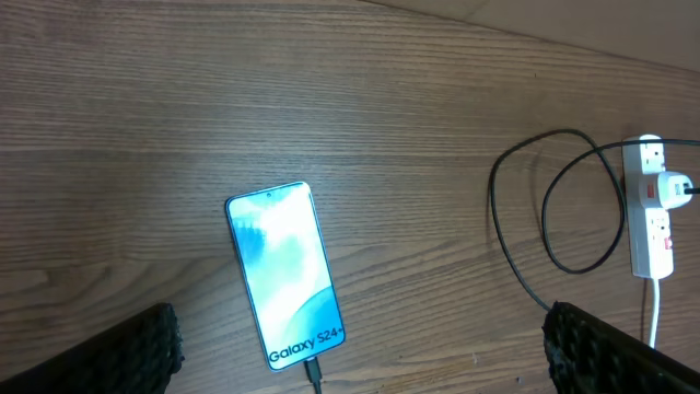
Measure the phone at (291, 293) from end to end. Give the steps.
Physical size ≈ 15.6 cm
Endpoints: (265, 190), (308, 358)
Size in pixels = √((308 − 265)² + (358 − 190)²) = 173 px
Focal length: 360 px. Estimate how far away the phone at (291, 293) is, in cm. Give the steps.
Depth = focal length × physical size ÷ size in pixels = 360 × 15.6 ÷ 173 = 32.5 cm
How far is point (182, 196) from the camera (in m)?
0.296
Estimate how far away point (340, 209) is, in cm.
34.8
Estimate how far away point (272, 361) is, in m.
0.310
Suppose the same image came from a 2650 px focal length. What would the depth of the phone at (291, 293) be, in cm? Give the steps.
Depth = focal length × physical size ÷ size in pixels = 2650 × 15.6 ÷ 173 = 239.0 cm
